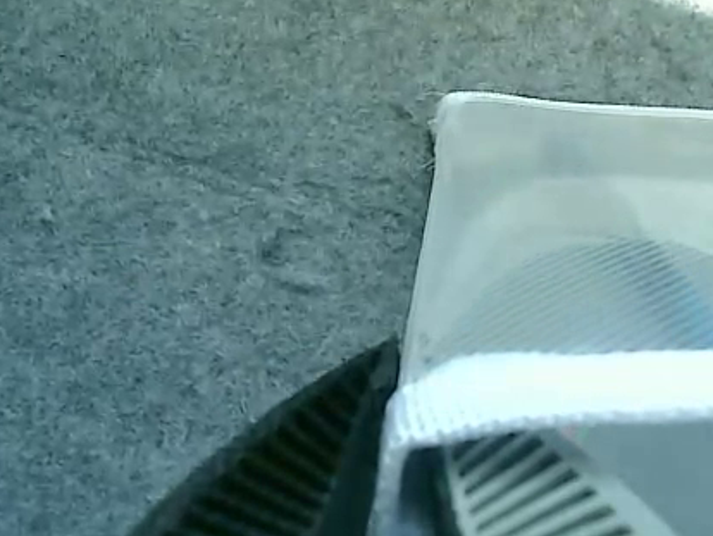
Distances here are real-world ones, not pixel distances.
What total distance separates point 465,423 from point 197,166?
21.6 centimetres

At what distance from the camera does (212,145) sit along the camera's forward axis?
298 millimetres

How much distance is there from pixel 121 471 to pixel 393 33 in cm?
18.8

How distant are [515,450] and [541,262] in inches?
6.40

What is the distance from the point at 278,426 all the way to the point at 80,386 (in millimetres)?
201

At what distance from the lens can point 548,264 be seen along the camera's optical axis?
10.04 inches

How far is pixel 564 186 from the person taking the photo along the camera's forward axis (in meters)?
0.274

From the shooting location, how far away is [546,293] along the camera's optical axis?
0.802 feet

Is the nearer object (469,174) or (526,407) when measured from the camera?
(526,407)

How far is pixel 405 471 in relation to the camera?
0.107m

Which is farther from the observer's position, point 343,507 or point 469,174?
point 469,174

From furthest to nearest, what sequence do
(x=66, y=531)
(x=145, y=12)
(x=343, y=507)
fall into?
(x=145, y=12), (x=66, y=531), (x=343, y=507)

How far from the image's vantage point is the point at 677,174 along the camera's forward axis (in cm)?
27.3

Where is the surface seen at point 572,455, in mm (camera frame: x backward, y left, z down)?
(-98, -27, 24)

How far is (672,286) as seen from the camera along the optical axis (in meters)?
0.255

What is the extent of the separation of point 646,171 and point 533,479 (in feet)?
0.681

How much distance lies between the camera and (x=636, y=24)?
0.955ft

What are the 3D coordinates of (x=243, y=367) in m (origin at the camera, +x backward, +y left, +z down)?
(-0.284, 0.040, 0.036)

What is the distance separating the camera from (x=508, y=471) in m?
0.097

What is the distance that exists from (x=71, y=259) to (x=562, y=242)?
17.8 centimetres

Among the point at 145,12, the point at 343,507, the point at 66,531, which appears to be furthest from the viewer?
the point at 145,12

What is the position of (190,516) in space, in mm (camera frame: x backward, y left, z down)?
(-92, 19, 28)

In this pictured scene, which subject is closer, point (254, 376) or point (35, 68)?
point (254, 376)
